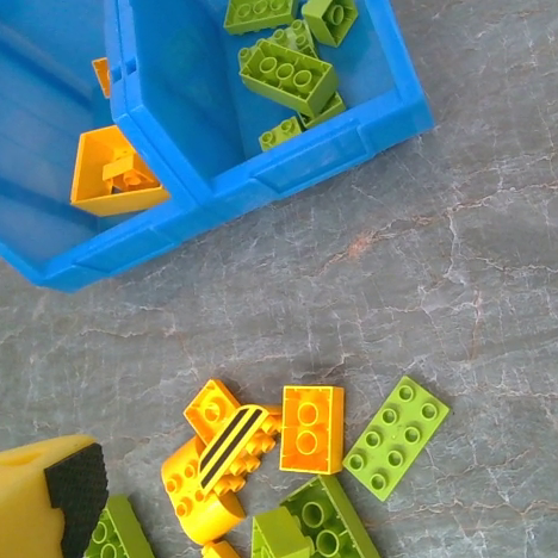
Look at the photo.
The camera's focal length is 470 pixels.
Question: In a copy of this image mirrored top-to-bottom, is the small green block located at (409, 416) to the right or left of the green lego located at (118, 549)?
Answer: right

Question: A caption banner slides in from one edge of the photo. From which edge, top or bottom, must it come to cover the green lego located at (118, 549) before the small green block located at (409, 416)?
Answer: bottom

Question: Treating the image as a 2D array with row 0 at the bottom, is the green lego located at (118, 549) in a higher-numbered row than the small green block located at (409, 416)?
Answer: no

